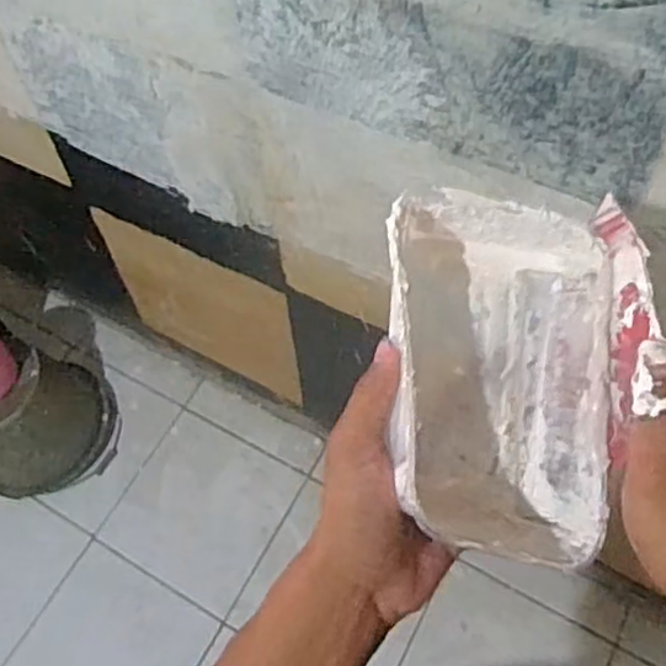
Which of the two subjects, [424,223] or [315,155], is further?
[315,155]

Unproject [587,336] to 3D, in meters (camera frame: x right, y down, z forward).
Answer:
(0.131, 0.001, 0.413)

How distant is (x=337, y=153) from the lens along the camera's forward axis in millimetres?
836

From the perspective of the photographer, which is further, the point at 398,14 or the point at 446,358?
the point at 398,14

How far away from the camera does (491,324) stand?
43.8 cm

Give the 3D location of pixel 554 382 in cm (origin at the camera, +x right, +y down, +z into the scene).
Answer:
(12.1, 2.6, 44.1)

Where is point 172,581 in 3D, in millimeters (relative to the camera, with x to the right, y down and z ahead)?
(-297, 454, 1483)

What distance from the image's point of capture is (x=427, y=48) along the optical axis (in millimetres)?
651

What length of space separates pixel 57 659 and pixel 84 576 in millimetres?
141

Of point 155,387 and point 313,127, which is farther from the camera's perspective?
point 155,387

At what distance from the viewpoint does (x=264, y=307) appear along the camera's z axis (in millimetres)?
1418

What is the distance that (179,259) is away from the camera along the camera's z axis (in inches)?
56.05

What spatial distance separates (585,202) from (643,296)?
1.156 feet

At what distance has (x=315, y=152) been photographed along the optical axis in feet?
2.784

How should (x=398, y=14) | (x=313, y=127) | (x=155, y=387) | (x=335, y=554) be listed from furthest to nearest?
(x=155, y=387) → (x=313, y=127) → (x=398, y=14) → (x=335, y=554)

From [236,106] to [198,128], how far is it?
3.70 inches

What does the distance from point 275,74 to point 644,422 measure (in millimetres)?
552

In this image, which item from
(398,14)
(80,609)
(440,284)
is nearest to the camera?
(440,284)

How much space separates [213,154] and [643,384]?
0.714m

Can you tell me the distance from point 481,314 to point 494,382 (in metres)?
0.037

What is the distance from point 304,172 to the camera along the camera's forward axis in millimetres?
894

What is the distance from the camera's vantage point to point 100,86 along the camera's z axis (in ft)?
3.157

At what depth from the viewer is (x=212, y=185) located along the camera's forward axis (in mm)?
1028
